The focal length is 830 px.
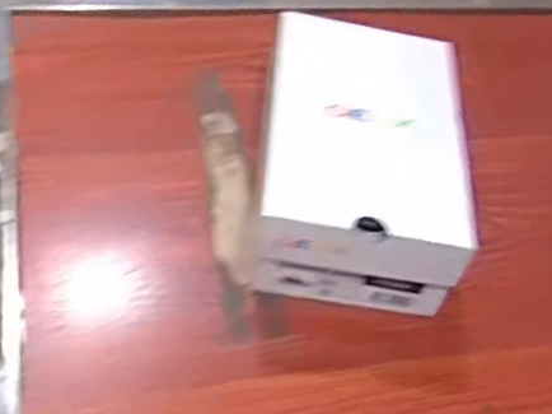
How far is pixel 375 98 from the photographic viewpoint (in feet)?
2.641

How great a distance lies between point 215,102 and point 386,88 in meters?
0.201

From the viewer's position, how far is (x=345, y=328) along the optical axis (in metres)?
0.700

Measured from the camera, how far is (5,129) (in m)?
0.785

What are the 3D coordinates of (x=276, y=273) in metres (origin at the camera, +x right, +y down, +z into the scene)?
(0.000, 0.056, 0.696)

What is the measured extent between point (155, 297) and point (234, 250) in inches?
3.28

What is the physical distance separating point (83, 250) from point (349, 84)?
30.7 cm

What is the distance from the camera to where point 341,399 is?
0.655 meters

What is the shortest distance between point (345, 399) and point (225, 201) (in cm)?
22.3

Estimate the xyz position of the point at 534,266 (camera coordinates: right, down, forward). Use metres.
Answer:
(0.276, 0.064, 0.889)

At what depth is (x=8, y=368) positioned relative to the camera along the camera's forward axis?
24.48 inches

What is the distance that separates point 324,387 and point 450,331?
14.2 cm

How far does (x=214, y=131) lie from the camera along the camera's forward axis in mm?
831

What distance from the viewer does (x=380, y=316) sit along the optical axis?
2.346ft

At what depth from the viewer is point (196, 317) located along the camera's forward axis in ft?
2.265

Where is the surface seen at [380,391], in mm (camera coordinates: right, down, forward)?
(83, 147, 660)

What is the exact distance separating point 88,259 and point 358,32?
332 millimetres

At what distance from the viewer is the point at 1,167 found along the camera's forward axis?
75.7 cm
